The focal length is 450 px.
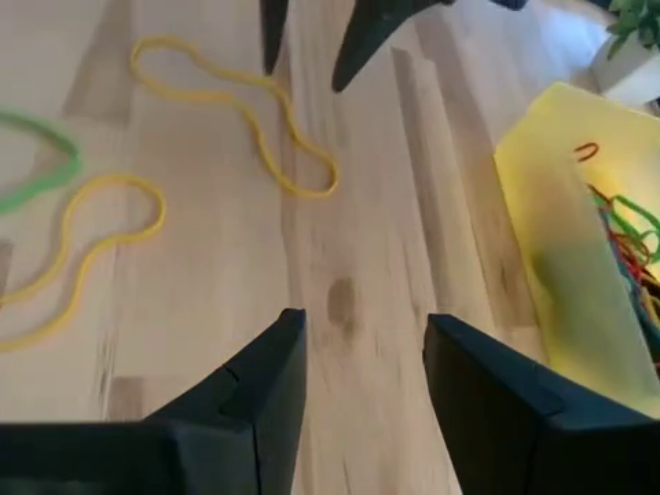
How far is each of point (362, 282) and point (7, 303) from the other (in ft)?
0.55

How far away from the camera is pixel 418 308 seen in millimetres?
266

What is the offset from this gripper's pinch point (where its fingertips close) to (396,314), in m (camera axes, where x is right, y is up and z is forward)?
(0.028, -0.019, 0.148)

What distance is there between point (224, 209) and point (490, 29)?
1.191 feet

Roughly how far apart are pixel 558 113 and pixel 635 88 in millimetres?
213

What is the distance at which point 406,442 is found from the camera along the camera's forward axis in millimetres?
227

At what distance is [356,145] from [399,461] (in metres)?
0.19

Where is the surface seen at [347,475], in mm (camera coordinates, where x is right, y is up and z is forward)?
(8, -106, 207)

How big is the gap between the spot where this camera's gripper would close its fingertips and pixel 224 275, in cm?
12.9

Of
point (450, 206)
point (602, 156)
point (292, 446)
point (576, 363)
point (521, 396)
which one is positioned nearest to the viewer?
point (521, 396)

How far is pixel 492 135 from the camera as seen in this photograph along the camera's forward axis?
14.71 inches

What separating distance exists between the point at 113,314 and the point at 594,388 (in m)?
0.27

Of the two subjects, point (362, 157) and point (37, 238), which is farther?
point (362, 157)

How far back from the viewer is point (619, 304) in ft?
0.82

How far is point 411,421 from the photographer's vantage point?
233 mm

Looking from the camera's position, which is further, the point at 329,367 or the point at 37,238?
the point at 329,367

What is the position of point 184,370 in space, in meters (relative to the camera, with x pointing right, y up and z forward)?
(-0.064, -0.054, 0.196)

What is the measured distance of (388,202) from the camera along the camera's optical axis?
0.29 metres

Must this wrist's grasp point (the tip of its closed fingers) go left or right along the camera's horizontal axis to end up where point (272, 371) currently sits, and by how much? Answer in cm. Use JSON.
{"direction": "left", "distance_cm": 1.9}

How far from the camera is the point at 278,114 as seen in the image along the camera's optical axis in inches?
11.05

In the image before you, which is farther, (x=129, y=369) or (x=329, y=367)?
(x=329, y=367)

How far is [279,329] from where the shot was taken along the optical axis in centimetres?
9.2

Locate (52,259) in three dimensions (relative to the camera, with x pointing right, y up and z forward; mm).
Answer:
(-120, -5, 191)

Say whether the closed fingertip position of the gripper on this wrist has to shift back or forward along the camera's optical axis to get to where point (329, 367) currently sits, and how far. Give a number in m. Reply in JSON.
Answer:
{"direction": "forward", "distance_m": 0.117}

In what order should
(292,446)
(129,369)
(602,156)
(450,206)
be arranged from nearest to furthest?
(292,446), (129,369), (450,206), (602,156)

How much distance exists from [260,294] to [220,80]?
5.42 inches

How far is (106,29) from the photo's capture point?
0.25 m
